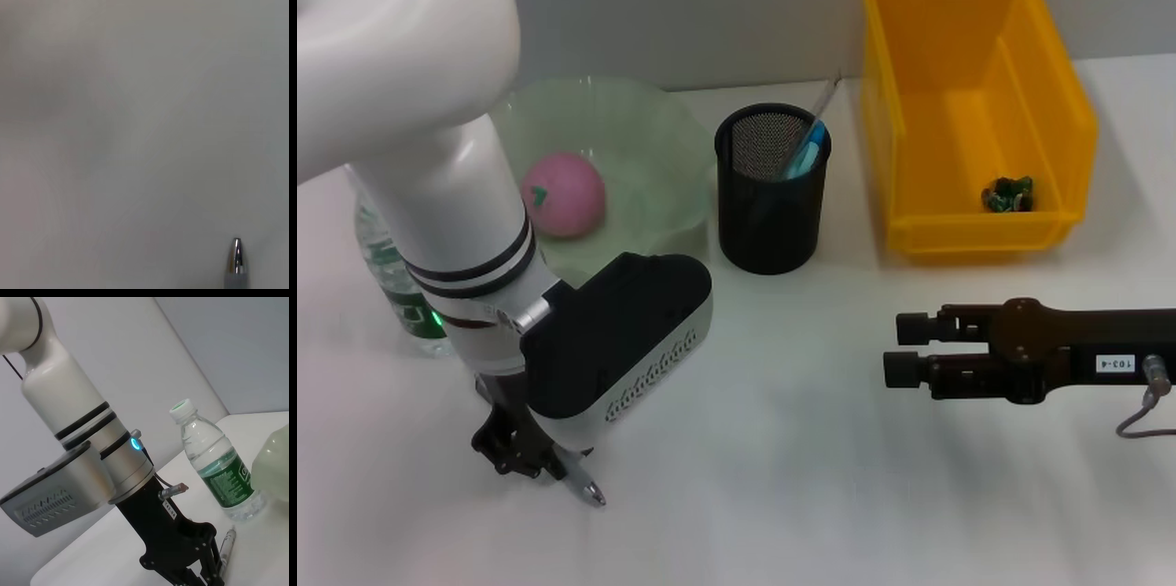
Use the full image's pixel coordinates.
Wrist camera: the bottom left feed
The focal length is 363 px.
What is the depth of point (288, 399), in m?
0.715
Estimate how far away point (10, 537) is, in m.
0.793
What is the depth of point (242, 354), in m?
0.733
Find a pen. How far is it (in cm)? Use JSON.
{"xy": [227, 547], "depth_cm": 44.6}
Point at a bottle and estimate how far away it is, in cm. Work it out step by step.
Position in the image: (215, 466)
Endpoints: (178, 403), (253, 516)
Span in the image = sqrt((253 - 178)**2 + (516 - 403)**2) = 136 px
True span ~ 18.0 cm
Distance from the camera = focal length * true span / span in the image = 363 * 18.0 / 136 = 48.0 cm
